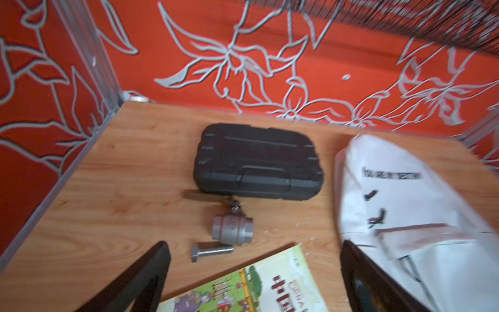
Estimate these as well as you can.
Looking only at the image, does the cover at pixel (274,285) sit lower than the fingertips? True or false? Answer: true
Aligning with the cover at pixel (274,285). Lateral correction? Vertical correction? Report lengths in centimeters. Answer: right by 3.3 centimeters / down by 20.3 centimeters
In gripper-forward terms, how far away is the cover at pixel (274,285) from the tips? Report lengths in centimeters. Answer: around 8.9 centimeters
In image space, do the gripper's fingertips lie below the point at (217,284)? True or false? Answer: false
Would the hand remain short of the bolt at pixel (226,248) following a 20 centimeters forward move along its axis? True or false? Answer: false
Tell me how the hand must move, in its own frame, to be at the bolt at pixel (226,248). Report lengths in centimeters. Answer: left by 4.2 centimeters / down by 17.0 centimeters / forward by 12.2 centimeters
